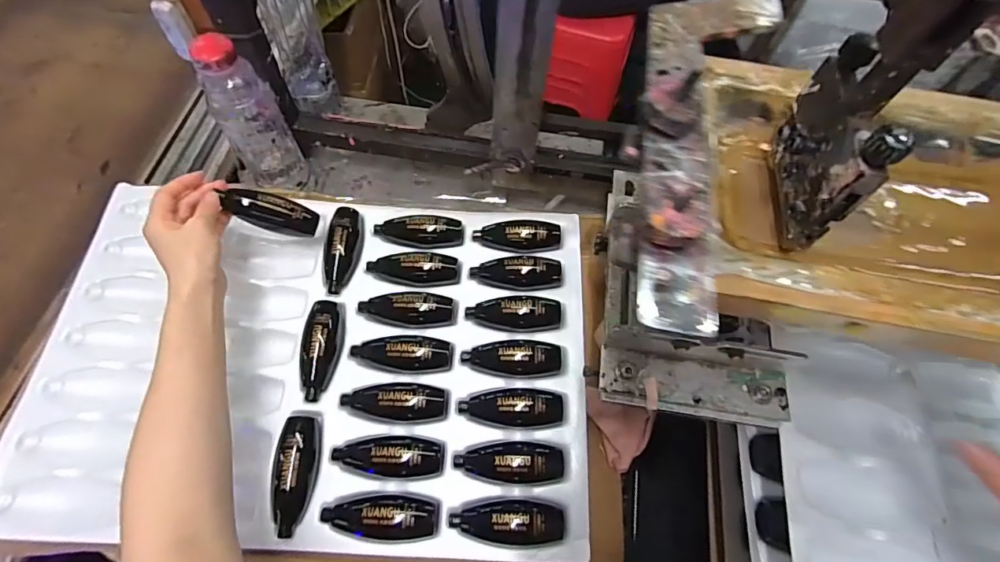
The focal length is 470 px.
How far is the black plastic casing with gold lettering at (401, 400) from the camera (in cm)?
45.9
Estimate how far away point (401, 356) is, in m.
0.470
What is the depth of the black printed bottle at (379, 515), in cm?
42.0
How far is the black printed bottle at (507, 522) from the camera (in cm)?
42.9
